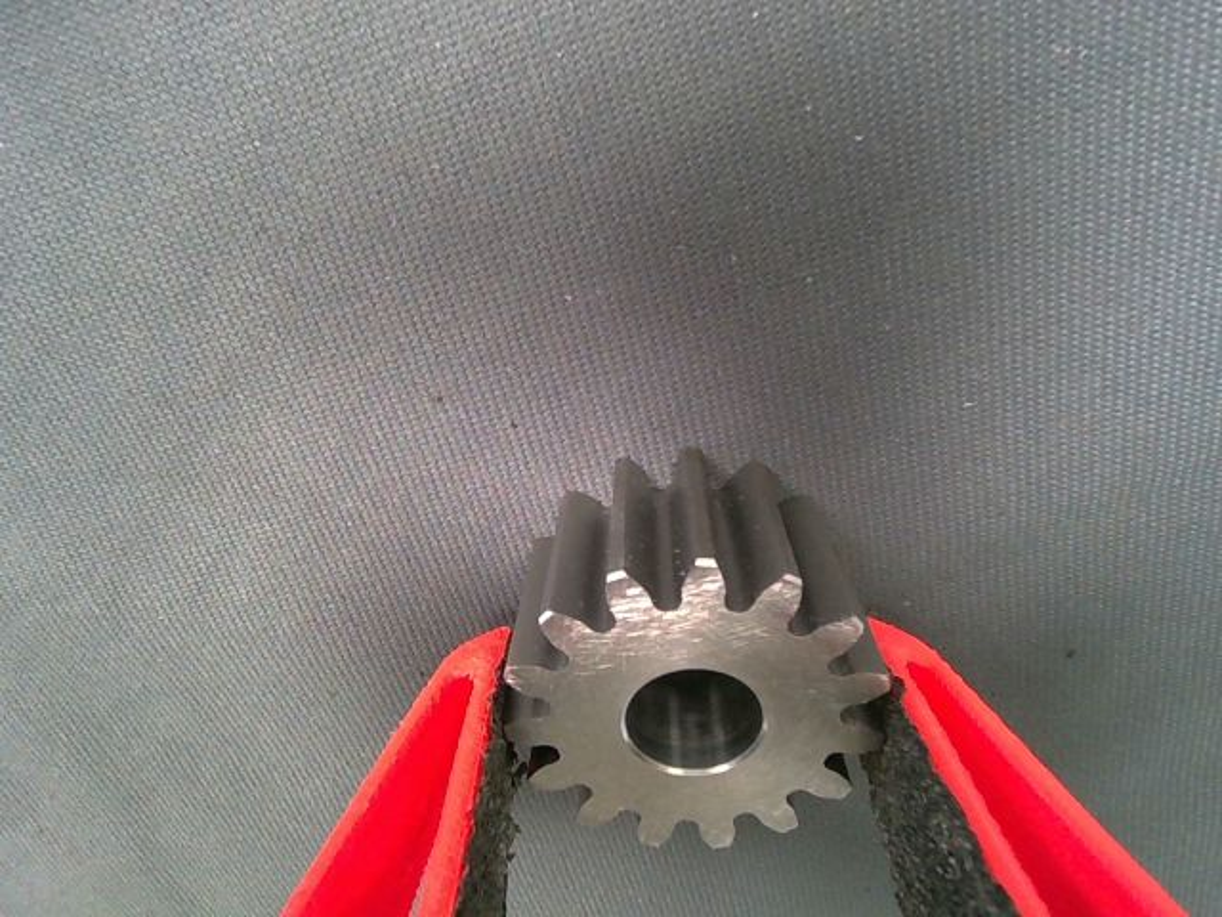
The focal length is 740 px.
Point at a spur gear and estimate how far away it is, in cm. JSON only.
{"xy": [684, 587], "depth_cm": 7.0}
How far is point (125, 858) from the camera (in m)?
0.131
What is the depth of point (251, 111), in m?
0.075
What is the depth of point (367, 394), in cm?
8.9
